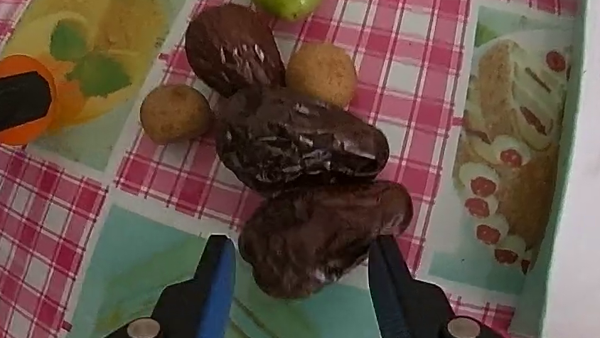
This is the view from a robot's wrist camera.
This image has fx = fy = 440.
<question>Does a push to the left in the image carry the long wrinkled dark fruit at x=281, y=139 away from or toward the small brown round fruit at x=175, y=110?
(A) away from
(B) toward</question>
<answer>B</answer>
<question>Compared with the spot now at the image centre, does the small brown round fruit at x=175, y=110 slip out of the picture later or earlier when the camera turns right?
(A) earlier
(B) later</question>
<answer>A</answer>
